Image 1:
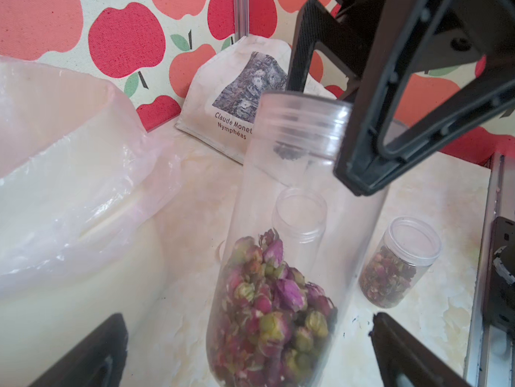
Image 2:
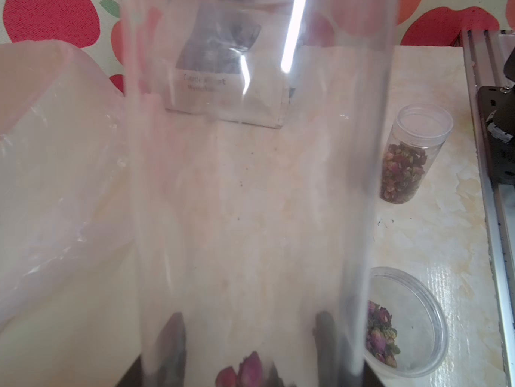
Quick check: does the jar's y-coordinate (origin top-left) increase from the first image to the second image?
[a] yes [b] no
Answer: b
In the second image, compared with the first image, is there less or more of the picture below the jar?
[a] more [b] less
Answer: a
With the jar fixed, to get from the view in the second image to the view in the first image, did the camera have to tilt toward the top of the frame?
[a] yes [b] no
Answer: a
